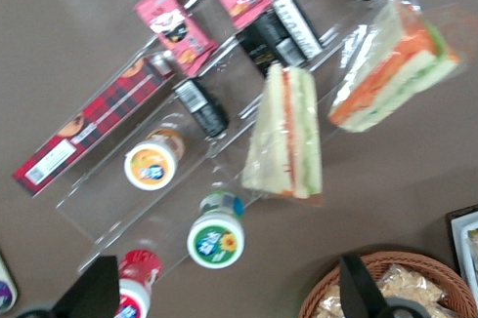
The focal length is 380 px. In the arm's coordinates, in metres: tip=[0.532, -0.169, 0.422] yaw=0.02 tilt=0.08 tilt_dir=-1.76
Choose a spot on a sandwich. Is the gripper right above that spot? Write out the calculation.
Sandwich: at (395, 69)
Spot straight below the gripper: (252, 126)
Offset right in the image ≈ 0.132 m
Offset up in the image ≈ 0.062 m
Image right, in the arm's axes = (cos(yaw), sin(yaw)) = (cos(0.02), sin(0.02)) = (1.000, 0.020)
Image up, in the arm's axes = (-sin(yaw), cos(yaw)) = (-0.020, 1.000)
Move = offset right × image right + offset up × image up = 0.132 × (1.000, 0.020) + 0.062 × (-0.020, 1.000) = (0.131, 0.065) m
Target = tip + move = (0.532, -0.169) + (0.131, 0.065) = (0.663, -0.104) m
Length of the move = √(0.131² + 0.065²) = 0.146 m
Lined up (within 0.02 m)? 0.146 ≥ 0.02, so no
